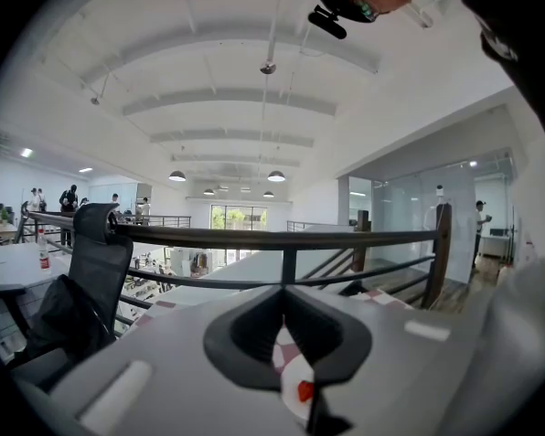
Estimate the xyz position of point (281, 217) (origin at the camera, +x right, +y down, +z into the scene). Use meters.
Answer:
(0.350, -0.037, 5.551)

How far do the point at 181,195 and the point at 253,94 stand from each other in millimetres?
4946

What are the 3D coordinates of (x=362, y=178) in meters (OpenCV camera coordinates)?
(2.510, -1.109, 3.353)

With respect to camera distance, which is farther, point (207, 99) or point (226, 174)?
point (226, 174)

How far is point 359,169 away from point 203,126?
4375mm

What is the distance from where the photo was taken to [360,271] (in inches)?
82.03

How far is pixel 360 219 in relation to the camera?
213.8cm

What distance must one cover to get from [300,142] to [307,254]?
3.470 m

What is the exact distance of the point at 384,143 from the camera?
4.872 feet

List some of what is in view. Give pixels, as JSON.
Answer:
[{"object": "strawberry", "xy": [304, 391]}]

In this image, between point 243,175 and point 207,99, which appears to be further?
point 243,175

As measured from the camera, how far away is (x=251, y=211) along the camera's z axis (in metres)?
5.541

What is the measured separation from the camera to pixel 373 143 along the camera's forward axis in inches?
66.99

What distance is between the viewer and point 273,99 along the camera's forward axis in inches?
95.88

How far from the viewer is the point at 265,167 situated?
5426mm

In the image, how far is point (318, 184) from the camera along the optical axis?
4077mm

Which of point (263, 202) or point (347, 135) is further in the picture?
point (263, 202)

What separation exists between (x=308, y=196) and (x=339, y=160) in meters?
2.100
